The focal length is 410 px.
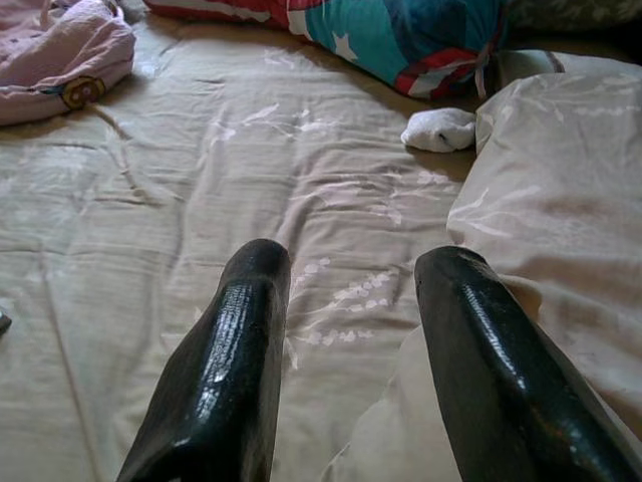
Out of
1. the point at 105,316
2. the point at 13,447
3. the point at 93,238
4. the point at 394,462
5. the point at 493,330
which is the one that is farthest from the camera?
the point at 93,238

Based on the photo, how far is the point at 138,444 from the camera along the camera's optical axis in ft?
0.191

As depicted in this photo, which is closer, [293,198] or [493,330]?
[493,330]

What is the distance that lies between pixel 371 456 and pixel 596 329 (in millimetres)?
169

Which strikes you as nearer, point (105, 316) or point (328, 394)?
point (328, 394)

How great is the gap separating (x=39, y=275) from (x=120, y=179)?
17.8 centimetres

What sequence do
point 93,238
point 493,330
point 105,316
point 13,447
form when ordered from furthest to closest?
1. point 93,238
2. point 105,316
3. point 13,447
4. point 493,330

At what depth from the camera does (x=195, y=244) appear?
48.9cm

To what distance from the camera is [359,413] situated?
345 millimetres

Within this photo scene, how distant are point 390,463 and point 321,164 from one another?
16.59 inches

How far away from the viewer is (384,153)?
60.1cm

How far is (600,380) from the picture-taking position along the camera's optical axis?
0.237 metres

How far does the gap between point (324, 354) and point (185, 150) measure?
40.3cm

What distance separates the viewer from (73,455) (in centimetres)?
32.8

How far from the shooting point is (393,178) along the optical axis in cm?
56.6

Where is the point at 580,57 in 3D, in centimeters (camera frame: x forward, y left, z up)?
(67.3, -42.0, 30.6)

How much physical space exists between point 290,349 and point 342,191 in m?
0.242

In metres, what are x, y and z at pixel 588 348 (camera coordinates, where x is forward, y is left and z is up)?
(0.252, -0.162, -0.066)

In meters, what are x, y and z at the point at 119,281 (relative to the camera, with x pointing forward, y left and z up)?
(0.450, 0.232, -0.044)

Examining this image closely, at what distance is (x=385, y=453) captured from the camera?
264 mm

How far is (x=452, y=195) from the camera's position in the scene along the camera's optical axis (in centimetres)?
53.6

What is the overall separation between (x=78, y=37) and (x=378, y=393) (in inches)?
30.19
